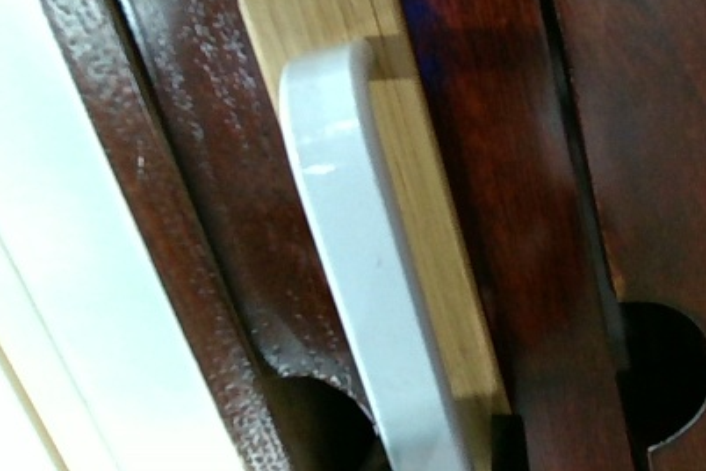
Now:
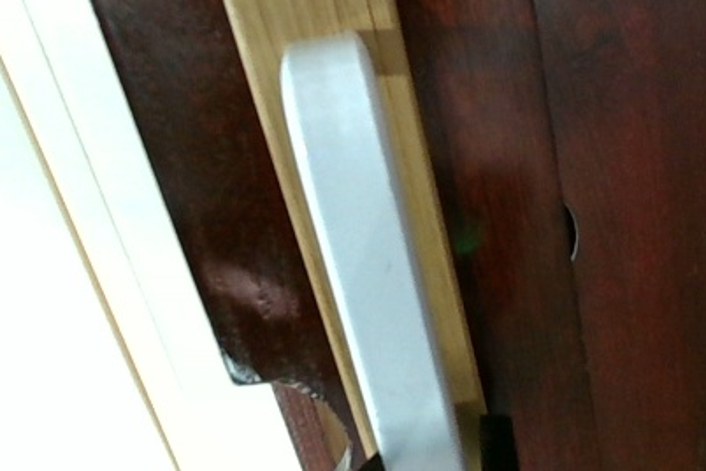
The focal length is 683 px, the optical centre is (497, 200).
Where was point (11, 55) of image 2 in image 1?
out of view
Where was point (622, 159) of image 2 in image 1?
out of view
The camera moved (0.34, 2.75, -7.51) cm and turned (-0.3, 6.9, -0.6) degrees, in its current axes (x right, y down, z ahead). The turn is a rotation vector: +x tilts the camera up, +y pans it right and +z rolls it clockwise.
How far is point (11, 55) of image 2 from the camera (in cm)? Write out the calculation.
In image 1: out of view, so can't triangulate
Estimated depth ≈ 19.5 cm
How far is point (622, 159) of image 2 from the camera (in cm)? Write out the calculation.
In image 1: out of view, so can't triangulate
Estimated depth ≈ 23.9 cm
